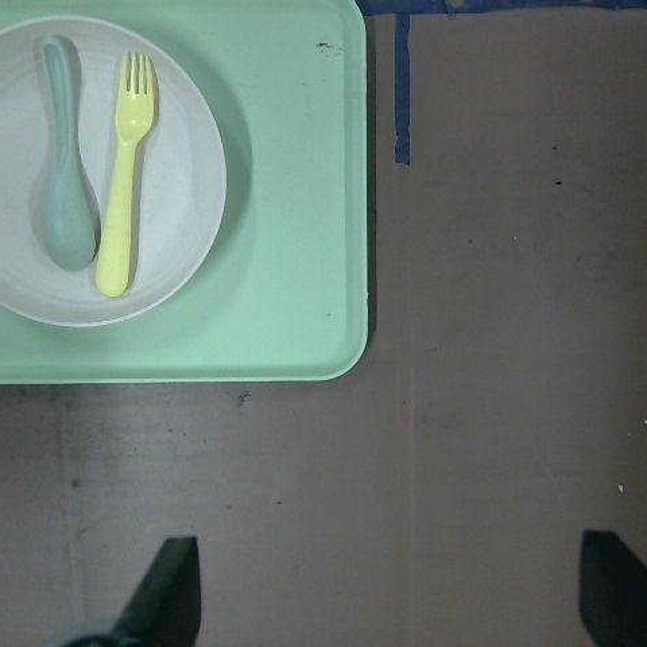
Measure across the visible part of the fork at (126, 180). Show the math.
True size ≈ 16.2 cm
Opposite edges: (112, 296), (142, 54)
Apparent size = sqrt((142 - 112)^2 + (296 - 54)^2) = 244 px
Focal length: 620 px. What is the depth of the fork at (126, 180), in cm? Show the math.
Distance from the camera = focal length * true size / apparent size = 620 * 16.2 / 244 = 41.2 cm
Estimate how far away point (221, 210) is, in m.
0.41
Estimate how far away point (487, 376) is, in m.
0.45
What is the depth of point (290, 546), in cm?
46.4
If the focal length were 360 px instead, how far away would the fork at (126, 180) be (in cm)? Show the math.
Distance from the camera = focal length * true size / apparent size = 360 * 16.2 / 244 = 23.9 cm
